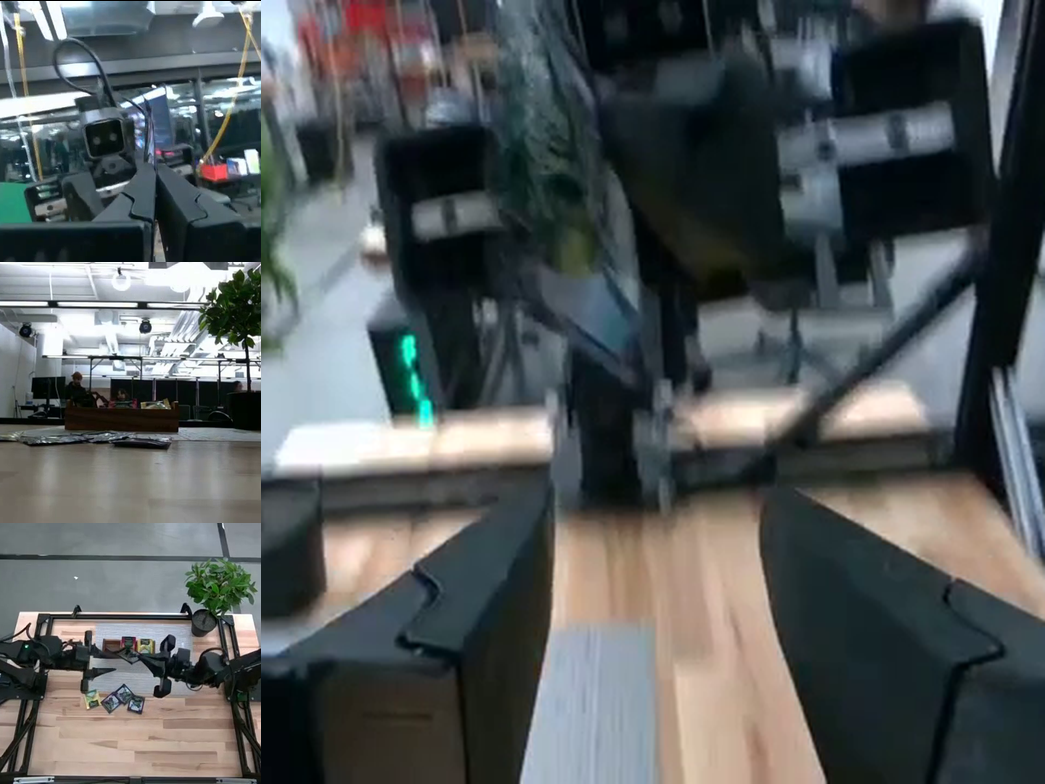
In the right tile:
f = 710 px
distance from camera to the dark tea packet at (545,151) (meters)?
It's 0.214 m away.

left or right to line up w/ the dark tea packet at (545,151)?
For the dark tea packet at (545,151), it's left.

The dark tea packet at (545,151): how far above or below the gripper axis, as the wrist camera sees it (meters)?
I'd say 0.053 m up.

